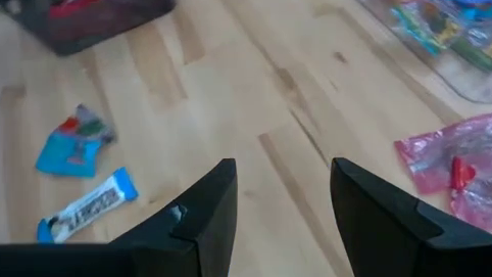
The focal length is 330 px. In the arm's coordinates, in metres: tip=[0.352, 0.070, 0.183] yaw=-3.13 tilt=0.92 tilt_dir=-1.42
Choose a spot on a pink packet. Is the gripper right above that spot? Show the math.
Pink packet: at (488, 132)
Spot straight below the gripper: (314, 263)
Offset right in the image ~ 0.169 m
Offset up in the image ~ 0.110 m
Image right, in the arm's axes = (cos(yaw), sin(yaw)) = (cos(-3.13), sin(-3.13)) = (-1.000, -0.012)
Image up, in the arm's axes = (-sin(yaw), cos(yaw)) = (0.012, -1.000)
Move = offset right * image right + offset up * image up = 0.169 * (-1.000, -0.012) + 0.110 * (0.012, -1.000) = (-0.168, -0.112) m
Goal = tip + move = (0.352, 0.070) + (-0.168, -0.112) = (0.184, -0.042) m
Distance to move = sqrt((-0.168)**2 + (-0.112)**2) = 0.202 m
Lined up (within 0.02 m)? 0.202 >= 0.02, so no
